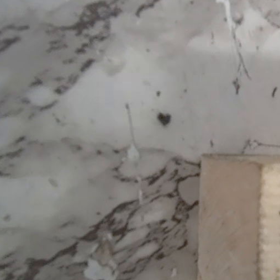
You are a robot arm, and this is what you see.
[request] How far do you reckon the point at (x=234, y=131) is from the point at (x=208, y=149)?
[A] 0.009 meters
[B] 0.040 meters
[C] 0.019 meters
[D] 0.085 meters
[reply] [A]
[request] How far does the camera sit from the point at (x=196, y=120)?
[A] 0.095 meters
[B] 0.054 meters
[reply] [A]
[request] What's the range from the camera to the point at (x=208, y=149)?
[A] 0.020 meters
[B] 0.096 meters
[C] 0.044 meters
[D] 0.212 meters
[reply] [B]
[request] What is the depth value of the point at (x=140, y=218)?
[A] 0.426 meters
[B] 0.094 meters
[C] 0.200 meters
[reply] [B]
